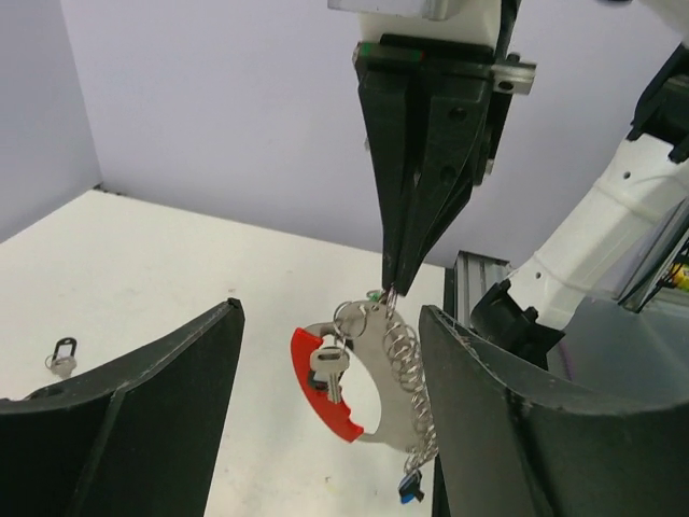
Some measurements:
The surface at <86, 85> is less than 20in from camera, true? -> no
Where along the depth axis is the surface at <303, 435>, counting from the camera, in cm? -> approximately 46.0cm
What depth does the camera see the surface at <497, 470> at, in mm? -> approximately 73mm
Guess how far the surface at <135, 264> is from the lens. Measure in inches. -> approximately 26.0in
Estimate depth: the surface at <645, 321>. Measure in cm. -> approximately 68.8cm
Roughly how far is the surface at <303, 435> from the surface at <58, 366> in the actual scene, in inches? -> approximately 11.8in
